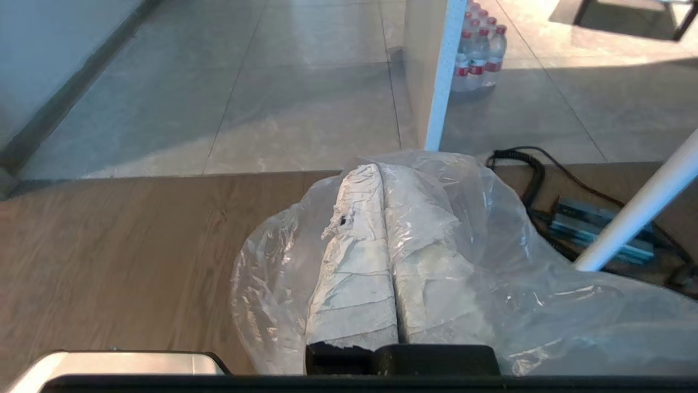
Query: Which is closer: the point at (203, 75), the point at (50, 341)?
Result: The point at (50, 341)
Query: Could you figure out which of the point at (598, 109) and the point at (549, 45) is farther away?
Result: The point at (549, 45)
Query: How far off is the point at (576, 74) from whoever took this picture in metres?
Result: 1.34 metres
